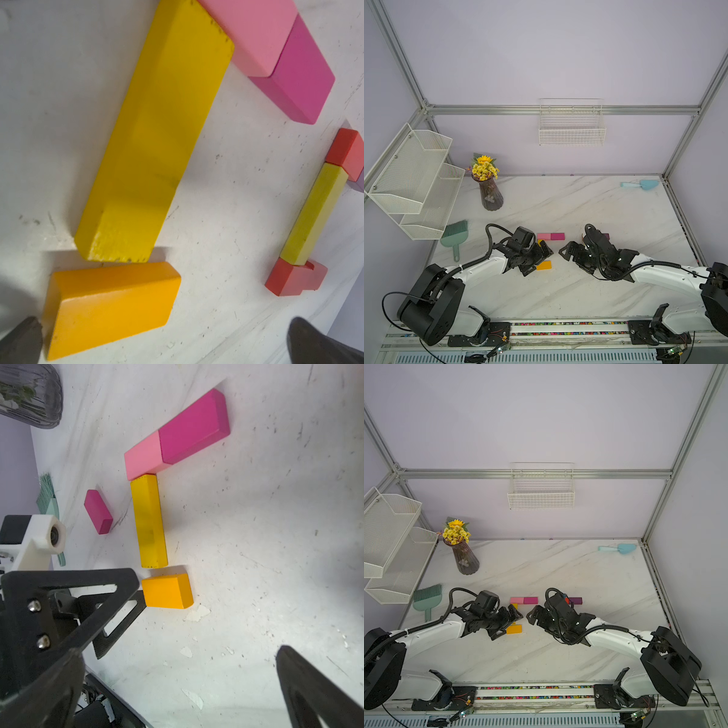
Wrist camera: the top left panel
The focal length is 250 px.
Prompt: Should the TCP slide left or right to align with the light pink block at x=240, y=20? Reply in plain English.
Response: That's right.

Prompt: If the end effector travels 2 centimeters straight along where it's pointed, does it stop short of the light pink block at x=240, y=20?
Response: yep

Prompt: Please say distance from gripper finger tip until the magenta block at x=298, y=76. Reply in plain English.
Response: Something like 13 centimeters.

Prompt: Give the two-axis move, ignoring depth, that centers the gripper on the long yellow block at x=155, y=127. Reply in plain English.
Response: 0 centimeters left and 7 centimeters up in the gripper's own frame.

